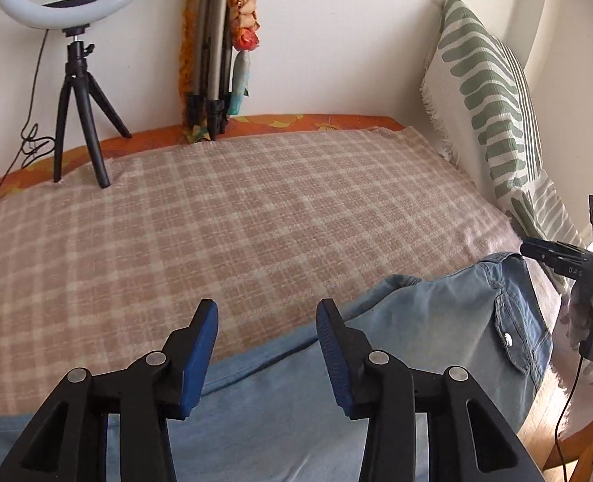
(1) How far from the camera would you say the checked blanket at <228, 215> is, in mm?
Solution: 306
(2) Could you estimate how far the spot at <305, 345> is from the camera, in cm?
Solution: 21.9
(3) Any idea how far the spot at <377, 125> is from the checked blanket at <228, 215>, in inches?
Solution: 19.0
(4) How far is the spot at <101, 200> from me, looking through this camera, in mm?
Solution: 275
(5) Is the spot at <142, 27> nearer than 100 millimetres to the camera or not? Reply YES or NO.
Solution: NO
